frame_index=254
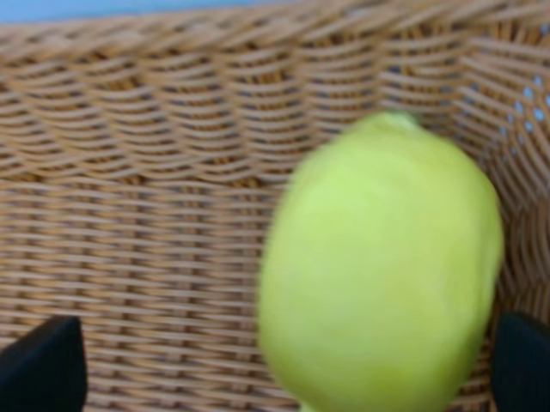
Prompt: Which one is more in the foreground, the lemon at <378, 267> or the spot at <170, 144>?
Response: The lemon at <378, 267>

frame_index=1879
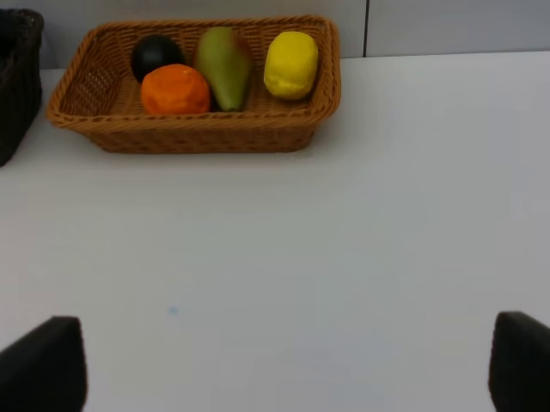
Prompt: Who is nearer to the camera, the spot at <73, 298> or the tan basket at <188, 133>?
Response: The spot at <73, 298>

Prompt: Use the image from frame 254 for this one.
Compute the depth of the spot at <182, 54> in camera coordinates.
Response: Approximately 151 millimeters

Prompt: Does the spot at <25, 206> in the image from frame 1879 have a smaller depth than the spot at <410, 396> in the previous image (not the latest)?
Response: No

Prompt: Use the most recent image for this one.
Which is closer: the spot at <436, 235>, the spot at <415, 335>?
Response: The spot at <415, 335>

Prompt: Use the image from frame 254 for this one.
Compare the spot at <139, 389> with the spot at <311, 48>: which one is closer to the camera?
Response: The spot at <311, 48>

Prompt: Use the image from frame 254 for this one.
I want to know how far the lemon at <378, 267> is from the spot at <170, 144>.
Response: Approximately 95 millimeters

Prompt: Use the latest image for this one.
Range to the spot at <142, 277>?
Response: Approximately 459 millimeters

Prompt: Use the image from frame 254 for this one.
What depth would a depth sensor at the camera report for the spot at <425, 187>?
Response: Approximately 122 millimeters

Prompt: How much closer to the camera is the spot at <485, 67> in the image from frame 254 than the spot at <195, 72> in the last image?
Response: 416 millimeters

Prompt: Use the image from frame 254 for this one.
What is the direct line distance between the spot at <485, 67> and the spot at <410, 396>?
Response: Approximately 88 millimeters

